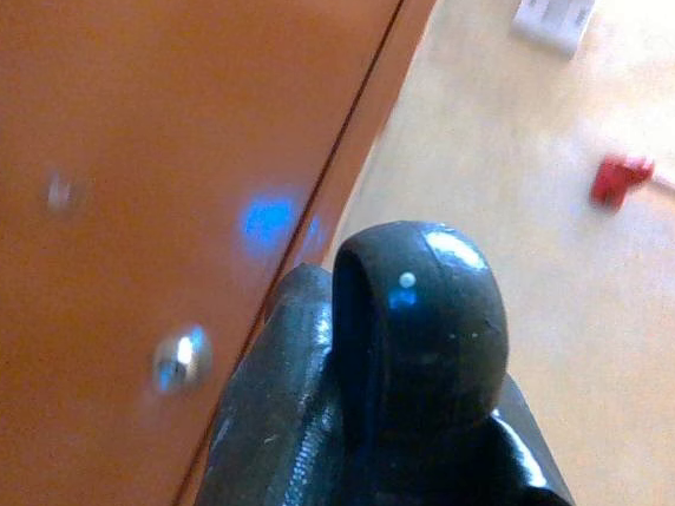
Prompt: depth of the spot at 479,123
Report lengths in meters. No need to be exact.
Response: 0.58 m

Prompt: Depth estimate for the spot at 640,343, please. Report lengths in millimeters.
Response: 552 mm

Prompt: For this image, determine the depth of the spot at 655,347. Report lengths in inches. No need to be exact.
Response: 22 in

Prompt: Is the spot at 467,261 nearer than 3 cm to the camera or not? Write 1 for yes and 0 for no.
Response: 0

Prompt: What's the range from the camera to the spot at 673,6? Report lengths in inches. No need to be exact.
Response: 25 in

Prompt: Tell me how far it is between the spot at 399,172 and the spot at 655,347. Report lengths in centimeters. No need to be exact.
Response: 35 cm

